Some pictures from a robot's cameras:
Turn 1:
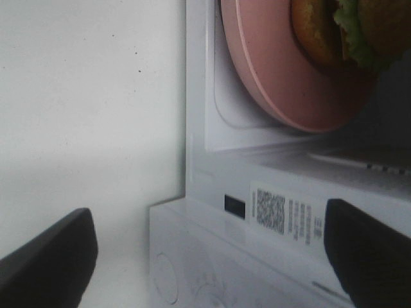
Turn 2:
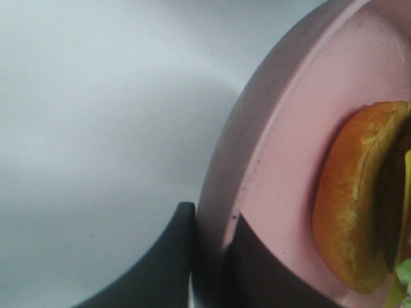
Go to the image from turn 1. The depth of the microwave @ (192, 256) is 190 mm.
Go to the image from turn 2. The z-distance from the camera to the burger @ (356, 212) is 149 mm.
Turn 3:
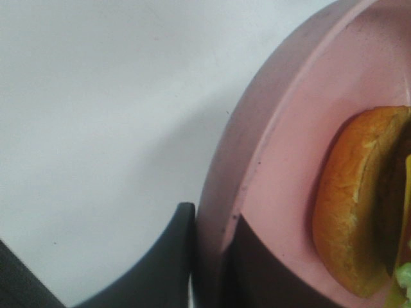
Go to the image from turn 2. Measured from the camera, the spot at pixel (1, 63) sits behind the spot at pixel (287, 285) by 110 mm.
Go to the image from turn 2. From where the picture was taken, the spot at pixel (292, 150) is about 145 mm away.
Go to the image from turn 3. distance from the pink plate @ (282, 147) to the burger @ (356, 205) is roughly 44 mm
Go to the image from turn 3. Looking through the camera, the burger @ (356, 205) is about 144 mm away.
